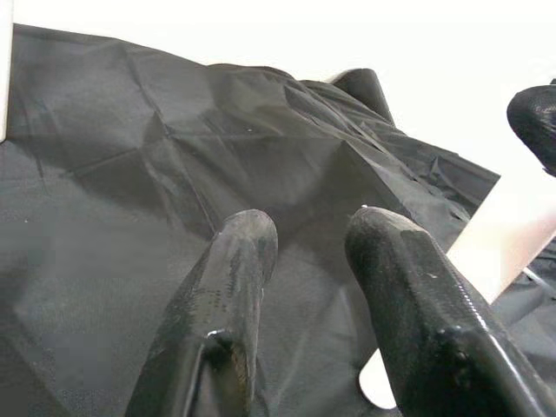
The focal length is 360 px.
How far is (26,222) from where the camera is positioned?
7.68 inches

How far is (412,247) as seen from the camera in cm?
7.0

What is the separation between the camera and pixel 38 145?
0.241 meters

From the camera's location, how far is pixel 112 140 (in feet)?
0.885

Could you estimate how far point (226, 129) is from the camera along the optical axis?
33.0 centimetres

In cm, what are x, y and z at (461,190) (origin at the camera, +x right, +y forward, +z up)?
(22.2, 44.4, 2.0)

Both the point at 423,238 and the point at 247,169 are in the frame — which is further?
the point at 247,169

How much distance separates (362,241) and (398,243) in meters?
0.017

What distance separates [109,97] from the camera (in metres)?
0.302

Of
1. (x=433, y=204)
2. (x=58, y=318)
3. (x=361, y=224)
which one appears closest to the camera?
(x=361, y=224)

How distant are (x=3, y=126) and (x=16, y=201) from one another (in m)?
0.070

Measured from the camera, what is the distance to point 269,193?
0.285 metres

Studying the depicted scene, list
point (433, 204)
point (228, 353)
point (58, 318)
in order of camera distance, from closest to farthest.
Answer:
point (228, 353)
point (58, 318)
point (433, 204)

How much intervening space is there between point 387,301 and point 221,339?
3.4cm

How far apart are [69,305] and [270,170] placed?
18.5cm

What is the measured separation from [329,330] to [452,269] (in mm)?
140

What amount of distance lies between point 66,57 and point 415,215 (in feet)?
1.115

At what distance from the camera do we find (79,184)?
22.9 cm

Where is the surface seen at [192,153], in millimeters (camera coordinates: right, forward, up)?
(-74, 289, 43)

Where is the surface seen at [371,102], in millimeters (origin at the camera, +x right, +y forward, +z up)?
(133, 542, 159)

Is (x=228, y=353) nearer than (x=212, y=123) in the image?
Yes

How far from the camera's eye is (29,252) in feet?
0.594

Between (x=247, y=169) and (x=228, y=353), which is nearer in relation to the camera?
(x=228, y=353)
